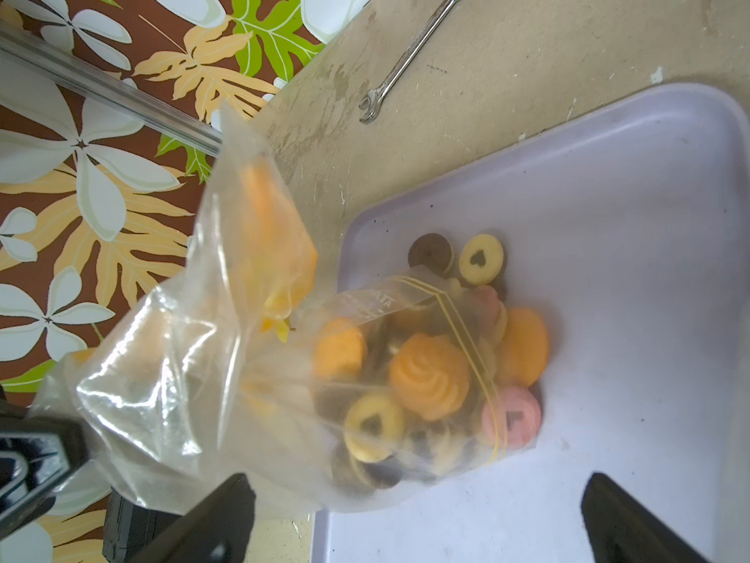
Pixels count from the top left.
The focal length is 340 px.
**Please report the left/right offset of the lilac tray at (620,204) from the gripper. Report lengths in mm.**
101 millimeters right

**Would the gripper have to move left or right to meet the wrench?**
Left

**How far off is the wrench from whoever took this picture (mm)?**
334 millimeters

